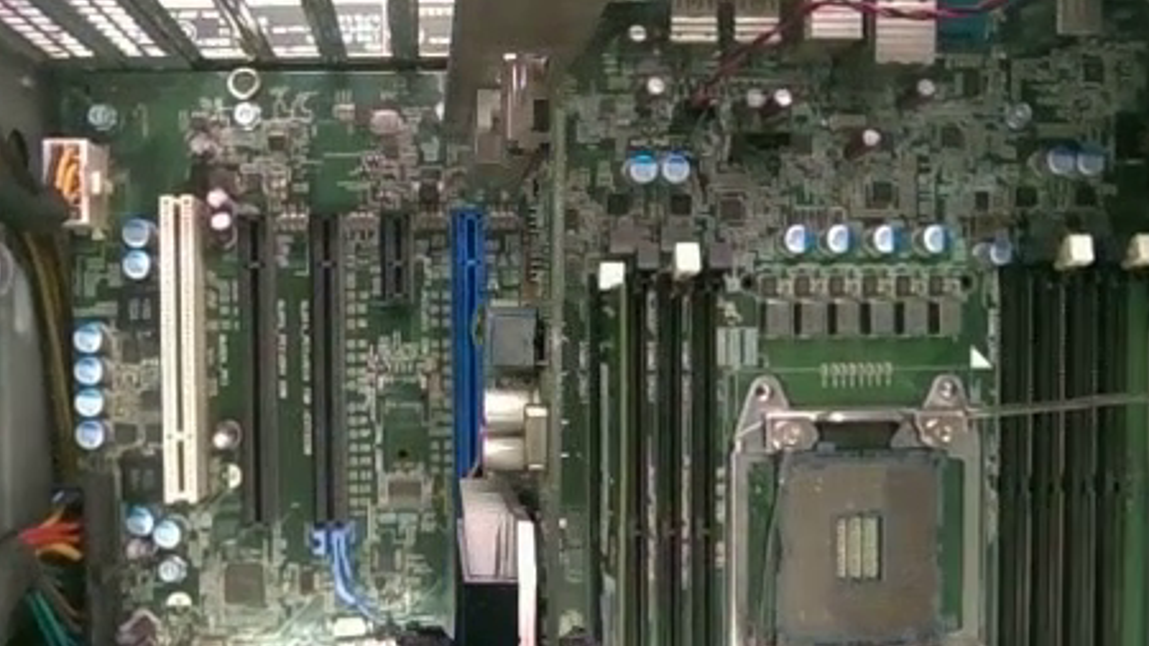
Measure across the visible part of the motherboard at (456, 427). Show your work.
Actual span ≈ 31.4 cm
Opposite edges: (80, 427), (1142, 427)
Span in the image = 1142 − 80 = 1062 px
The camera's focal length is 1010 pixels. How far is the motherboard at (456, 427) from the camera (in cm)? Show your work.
Depth = focal length × actual span / span in the image = 1010 × 31.4 / 1062 = 29.9 cm
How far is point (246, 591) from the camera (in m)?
0.29
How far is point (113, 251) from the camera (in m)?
0.29
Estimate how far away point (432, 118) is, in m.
0.29
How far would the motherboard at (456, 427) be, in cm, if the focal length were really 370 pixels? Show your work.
Depth = focal length × actual span / span in the image = 370 × 31.4 / 1062 = 10.9 cm
